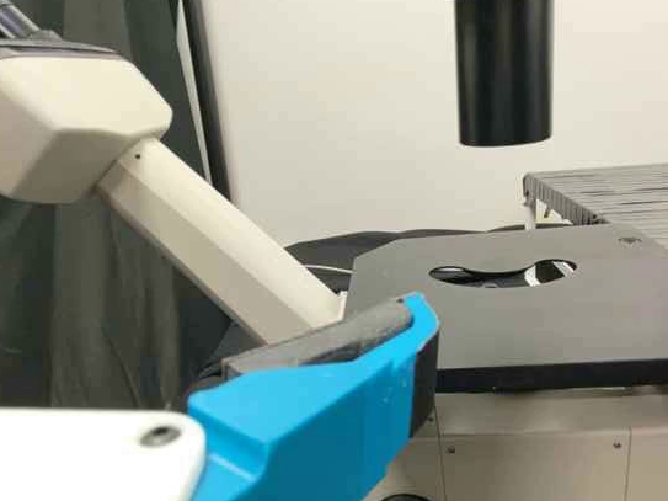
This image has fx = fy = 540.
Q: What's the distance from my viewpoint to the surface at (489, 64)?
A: Approximately 0.231 metres.
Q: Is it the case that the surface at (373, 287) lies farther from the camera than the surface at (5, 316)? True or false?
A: False.
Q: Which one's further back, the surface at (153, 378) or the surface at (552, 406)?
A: The surface at (153, 378).
